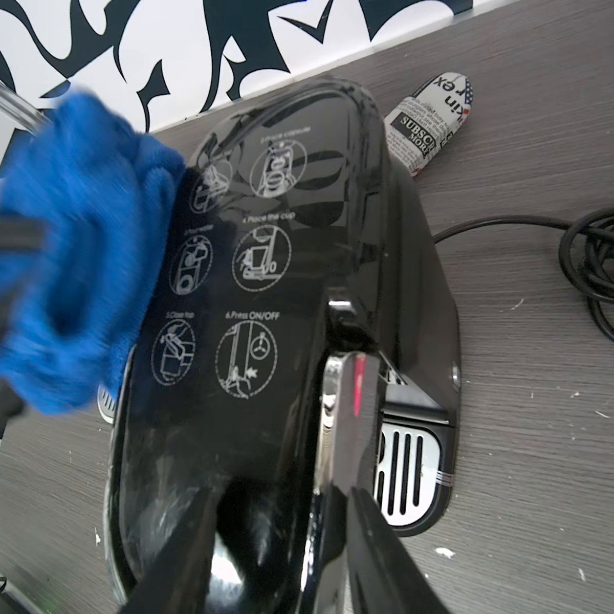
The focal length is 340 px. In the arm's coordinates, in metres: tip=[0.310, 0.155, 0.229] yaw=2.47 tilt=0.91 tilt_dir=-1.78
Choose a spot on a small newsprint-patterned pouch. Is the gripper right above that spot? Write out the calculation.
Small newsprint-patterned pouch: pixel (433, 123)
Spot straight below the gripper: (293, 505)
Gap right in the image ≈ 0.040 m
Gap up in the image ≈ 0.267 m
Image right, in the arm's axes = (cos(yaw), sin(yaw)) = (cos(2.47), sin(2.47)) = (-0.783, 0.622)
Image up, in the arm's axes = (-sin(yaw), cos(yaw)) = (-0.622, -0.783)
Move = gap right × image right + gap up × image up = 0.040 × (-0.783, 0.622) + 0.267 × (-0.622, -0.783) = (-0.197, -0.184) m
Target = tip + move = (0.310, 0.155) + (-0.197, -0.184) = (0.113, -0.029) m
Length of the move = √((-0.197)² + (-0.184)²) = 0.270 m
Lined up (within 0.02 m)? 0.270 ≥ 0.02, so no
